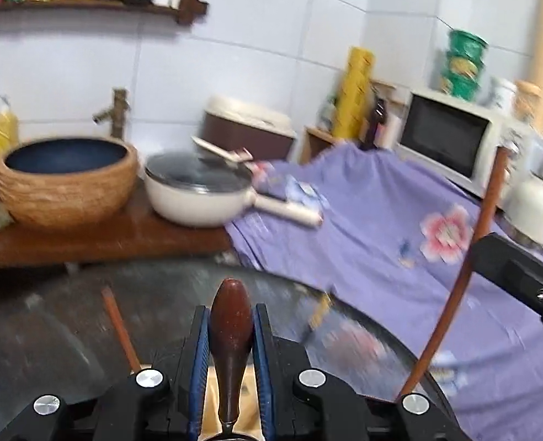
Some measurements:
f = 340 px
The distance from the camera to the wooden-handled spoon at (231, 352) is 0.103m.
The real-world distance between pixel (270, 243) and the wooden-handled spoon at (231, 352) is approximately 0.756m.
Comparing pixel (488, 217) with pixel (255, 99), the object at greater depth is pixel (255, 99).
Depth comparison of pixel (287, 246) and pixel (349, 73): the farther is pixel (349, 73).
